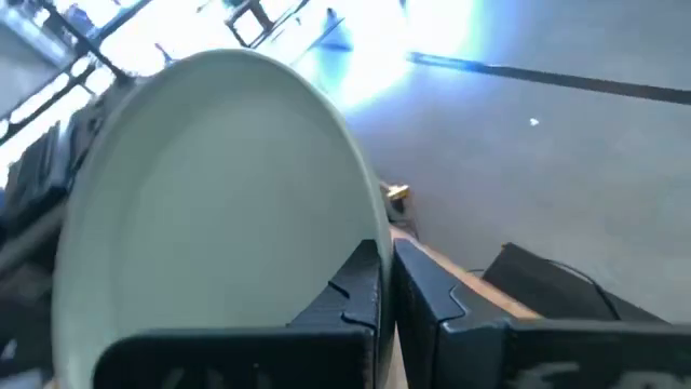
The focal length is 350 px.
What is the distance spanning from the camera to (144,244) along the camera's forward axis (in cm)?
18.0

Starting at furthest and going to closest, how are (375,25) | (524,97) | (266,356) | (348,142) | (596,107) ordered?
(375,25) > (524,97) > (596,107) > (348,142) > (266,356)

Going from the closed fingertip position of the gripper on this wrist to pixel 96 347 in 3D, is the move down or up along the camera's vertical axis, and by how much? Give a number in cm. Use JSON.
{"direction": "down", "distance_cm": 5.8}

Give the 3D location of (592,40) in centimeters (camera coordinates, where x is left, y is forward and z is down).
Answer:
(-117.3, 169.0, -75.3)

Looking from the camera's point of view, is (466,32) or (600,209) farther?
(466,32)

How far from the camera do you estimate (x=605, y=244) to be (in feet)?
3.766

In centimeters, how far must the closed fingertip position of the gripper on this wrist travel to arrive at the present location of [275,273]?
5.3

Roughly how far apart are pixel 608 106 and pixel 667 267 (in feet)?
2.361

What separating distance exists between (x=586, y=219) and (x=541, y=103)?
2.114 feet

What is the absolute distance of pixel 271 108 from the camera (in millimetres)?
141

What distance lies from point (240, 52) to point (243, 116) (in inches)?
1.01

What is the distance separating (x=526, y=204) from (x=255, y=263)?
1.405 meters

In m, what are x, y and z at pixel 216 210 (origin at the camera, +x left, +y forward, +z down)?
(0.062, 0.160, 0.007)

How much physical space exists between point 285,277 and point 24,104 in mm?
2575

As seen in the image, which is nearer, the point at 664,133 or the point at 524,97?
the point at 664,133

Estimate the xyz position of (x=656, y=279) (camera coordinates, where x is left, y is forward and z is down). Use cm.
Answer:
(-91.0, 103.3, 25.2)

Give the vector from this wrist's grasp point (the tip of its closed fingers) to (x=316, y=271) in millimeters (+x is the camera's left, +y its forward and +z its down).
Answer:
(23, 20, 10)

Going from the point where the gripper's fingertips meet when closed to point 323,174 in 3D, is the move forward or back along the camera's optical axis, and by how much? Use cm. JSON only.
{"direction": "forward", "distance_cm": 1.9}

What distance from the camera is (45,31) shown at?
185.5 cm

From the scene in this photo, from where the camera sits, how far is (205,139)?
0.536ft

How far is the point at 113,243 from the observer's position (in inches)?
7.35

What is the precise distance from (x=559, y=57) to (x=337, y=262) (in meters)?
2.023

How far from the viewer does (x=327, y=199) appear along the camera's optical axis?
0.127 m

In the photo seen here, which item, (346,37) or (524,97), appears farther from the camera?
(346,37)

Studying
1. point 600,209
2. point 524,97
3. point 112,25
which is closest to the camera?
point 600,209

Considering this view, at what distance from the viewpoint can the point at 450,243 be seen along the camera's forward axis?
1.401 metres

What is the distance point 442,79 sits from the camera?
2.027 meters
